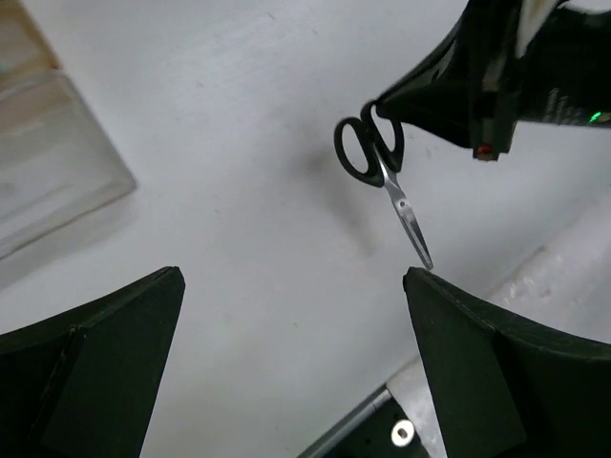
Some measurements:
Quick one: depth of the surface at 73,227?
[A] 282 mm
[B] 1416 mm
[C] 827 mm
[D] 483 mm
[A] 282 mm
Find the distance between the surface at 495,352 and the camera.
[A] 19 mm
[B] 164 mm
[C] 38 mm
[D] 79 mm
[D] 79 mm
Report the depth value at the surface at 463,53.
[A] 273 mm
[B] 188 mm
[B] 188 mm
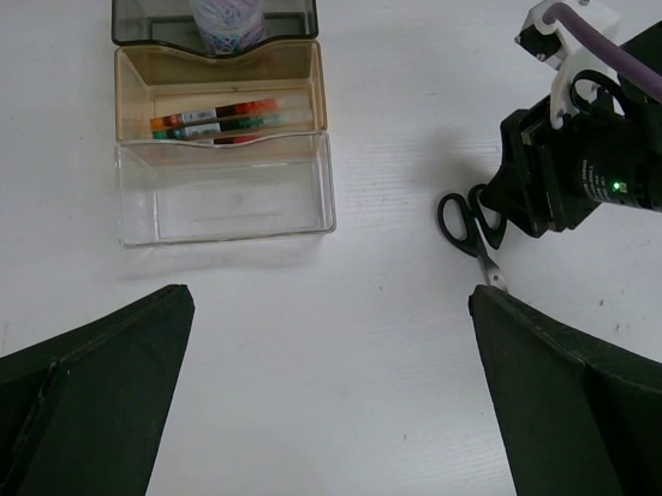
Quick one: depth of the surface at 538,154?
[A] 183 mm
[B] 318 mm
[B] 318 mm
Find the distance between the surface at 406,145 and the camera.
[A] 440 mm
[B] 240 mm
[A] 440 mm
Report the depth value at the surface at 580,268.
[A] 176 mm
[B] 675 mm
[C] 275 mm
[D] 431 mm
[D] 431 mm
